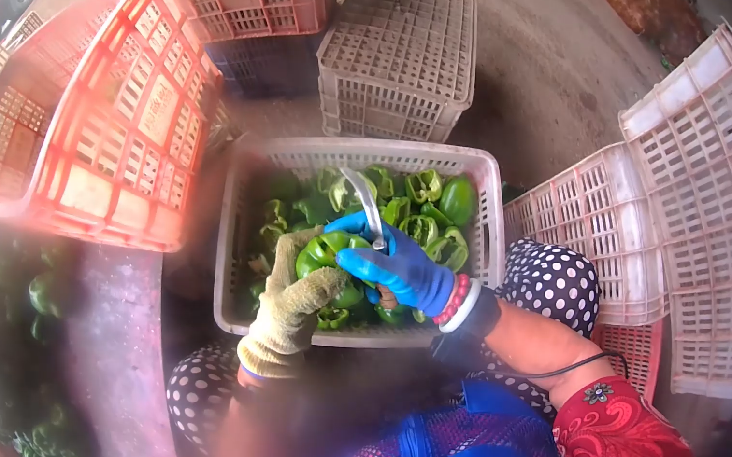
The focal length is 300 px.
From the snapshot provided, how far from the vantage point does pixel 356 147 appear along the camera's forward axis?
52.0 centimetres

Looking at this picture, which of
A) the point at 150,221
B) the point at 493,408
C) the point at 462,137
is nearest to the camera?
the point at 493,408

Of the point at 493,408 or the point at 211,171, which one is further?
the point at 211,171

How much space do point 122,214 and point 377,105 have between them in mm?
552

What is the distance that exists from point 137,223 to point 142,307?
18.2cm

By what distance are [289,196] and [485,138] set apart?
2.152 feet

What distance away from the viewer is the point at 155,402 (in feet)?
1.111

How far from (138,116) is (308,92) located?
0.661 meters

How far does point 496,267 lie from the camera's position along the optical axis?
50.1cm

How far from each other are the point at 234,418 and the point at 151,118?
0.374 meters

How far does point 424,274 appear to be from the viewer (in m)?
0.297

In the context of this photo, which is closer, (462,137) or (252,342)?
(252,342)

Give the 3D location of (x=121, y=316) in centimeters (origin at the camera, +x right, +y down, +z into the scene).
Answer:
(-41.7, 15.5, 36.5)

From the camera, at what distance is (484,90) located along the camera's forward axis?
2.914 feet

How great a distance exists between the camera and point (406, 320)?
1.848 feet

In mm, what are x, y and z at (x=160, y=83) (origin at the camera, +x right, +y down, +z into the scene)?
(-264, -190, 283)

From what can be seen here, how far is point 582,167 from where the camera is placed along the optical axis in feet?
1.375

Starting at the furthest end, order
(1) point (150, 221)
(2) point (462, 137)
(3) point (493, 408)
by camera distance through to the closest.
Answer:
1. (2) point (462, 137)
2. (1) point (150, 221)
3. (3) point (493, 408)

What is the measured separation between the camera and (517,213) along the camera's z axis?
0.675 meters

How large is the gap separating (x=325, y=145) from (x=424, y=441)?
18.63 inches

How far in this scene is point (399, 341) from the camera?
0.470 metres

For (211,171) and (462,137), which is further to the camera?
(462,137)

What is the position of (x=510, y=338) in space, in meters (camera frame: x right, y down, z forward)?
(0.163, 0.122, 0.287)
